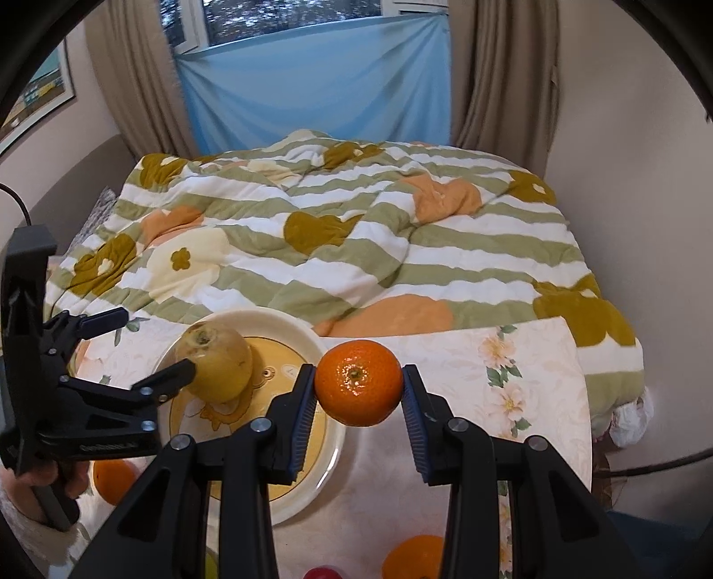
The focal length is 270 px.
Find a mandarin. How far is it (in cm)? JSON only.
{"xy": [359, 383], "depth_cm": 10.1}
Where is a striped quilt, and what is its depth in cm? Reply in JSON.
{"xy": [357, 250], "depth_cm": 50.5}
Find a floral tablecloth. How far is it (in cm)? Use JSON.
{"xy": [526, 356], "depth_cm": 23.0}
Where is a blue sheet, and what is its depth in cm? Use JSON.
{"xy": [321, 85], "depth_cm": 96.6}
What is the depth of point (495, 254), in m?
0.566
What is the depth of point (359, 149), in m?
0.921
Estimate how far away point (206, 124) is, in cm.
109.3
